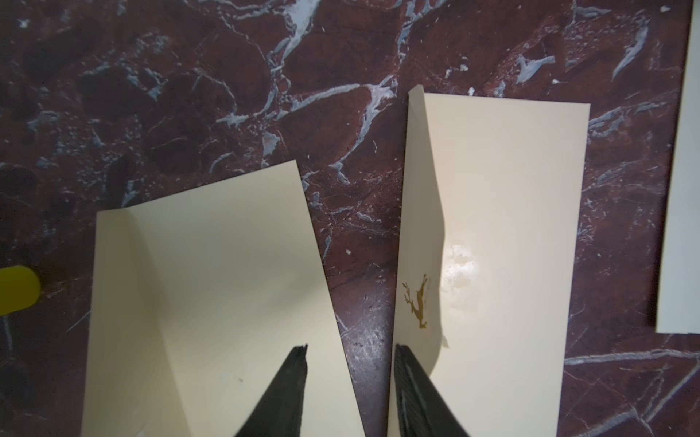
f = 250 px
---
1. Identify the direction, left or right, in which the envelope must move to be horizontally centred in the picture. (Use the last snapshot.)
right
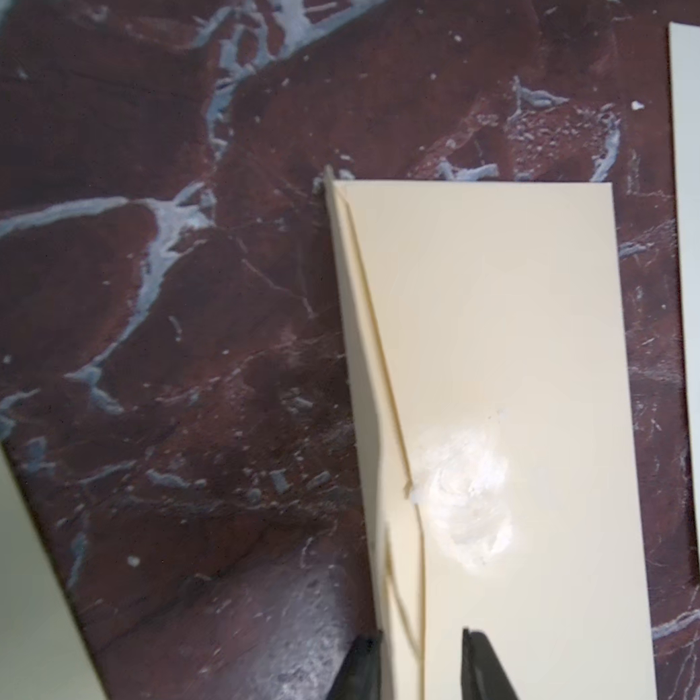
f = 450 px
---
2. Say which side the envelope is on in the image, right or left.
right
